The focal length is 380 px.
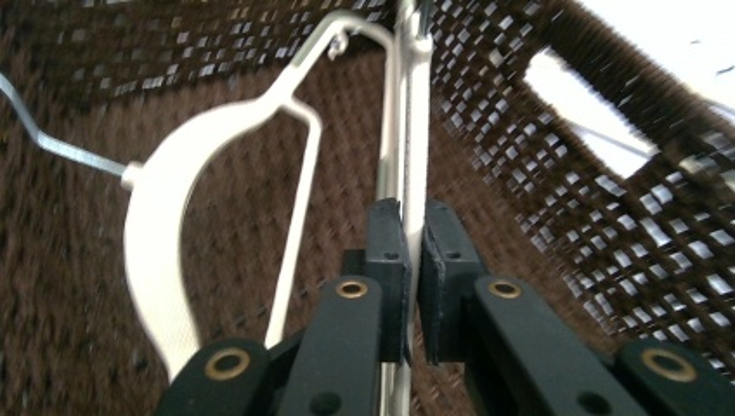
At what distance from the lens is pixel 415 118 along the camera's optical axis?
0.08 metres

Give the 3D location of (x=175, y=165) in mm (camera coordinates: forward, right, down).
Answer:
(152, -78, -17)

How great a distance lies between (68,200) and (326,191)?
15.0 cm

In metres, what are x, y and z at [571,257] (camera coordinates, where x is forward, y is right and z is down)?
(0.224, 0.122, 0.030)

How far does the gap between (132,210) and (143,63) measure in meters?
0.16

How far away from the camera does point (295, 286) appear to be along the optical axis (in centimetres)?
21.0

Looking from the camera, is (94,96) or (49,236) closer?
(49,236)

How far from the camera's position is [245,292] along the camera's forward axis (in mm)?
206

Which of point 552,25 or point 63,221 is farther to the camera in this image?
point 63,221

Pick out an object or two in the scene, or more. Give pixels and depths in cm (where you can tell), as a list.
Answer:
- cream hanger (163, 227)
- wicker basket (609, 198): 18.9 cm

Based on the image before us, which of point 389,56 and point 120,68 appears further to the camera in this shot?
point 389,56

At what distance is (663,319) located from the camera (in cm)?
18.7

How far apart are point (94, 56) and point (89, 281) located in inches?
5.45

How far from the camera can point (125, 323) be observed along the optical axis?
0.19m

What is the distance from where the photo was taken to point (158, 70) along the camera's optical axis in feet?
0.84

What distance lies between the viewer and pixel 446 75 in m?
0.27

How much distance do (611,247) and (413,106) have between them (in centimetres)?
17.1

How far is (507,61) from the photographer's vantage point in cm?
21.8
